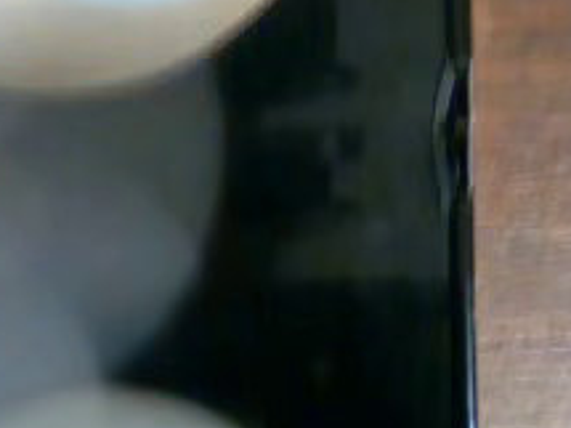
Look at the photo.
[request] The phone near (131, 283) — depth?
A: 12.9 cm B: 8.4 cm
[reply] B
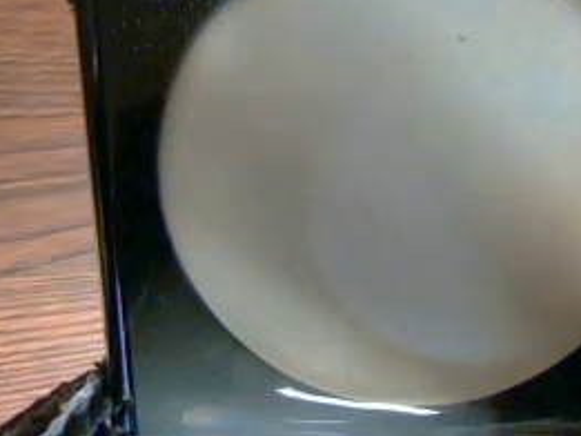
[request] The point at (515, 392) — depth?
A: 13.2 cm B: 8.9 cm C: 4.0 cm D: 6.0 cm
[reply] B
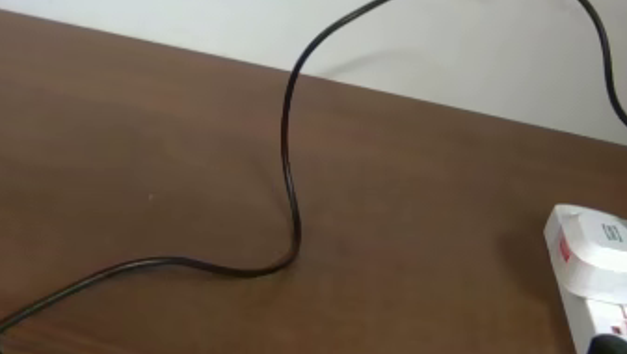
[request] The point at (408, 341) — depth?
A: 34.1 cm B: 17.0 cm
[reply] A
